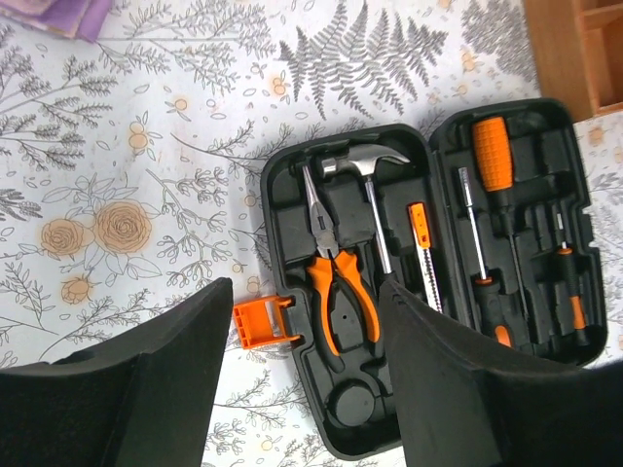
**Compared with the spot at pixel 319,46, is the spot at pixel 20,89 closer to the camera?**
yes

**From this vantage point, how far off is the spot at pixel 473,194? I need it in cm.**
33 cm

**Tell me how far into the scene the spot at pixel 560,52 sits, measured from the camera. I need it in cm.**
34 cm

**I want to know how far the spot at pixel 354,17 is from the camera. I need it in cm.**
32 cm

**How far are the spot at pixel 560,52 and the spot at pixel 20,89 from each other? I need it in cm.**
44 cm

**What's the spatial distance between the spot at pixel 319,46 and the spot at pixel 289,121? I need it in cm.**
7 cm

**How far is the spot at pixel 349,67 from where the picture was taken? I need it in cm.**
32 cm

